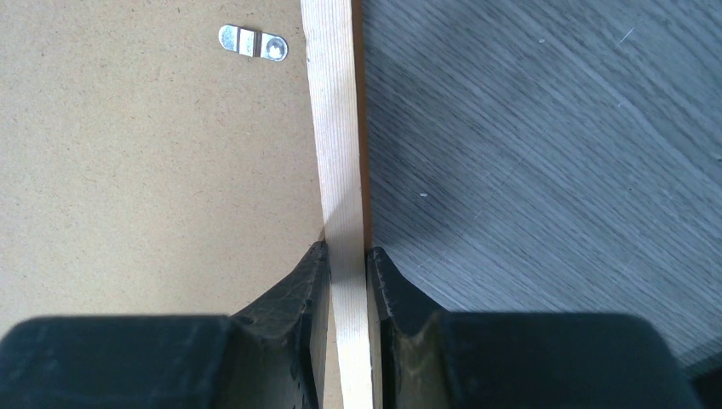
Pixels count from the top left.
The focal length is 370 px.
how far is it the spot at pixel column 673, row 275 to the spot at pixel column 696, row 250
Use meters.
0.012 m
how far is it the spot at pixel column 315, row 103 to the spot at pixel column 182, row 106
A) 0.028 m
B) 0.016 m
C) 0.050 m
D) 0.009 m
C
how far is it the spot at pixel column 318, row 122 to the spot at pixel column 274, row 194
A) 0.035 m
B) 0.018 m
A
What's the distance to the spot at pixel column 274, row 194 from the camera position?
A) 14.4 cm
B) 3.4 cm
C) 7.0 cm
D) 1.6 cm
A
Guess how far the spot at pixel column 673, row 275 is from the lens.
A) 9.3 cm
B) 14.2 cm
B
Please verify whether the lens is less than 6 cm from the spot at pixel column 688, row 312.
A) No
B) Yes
A
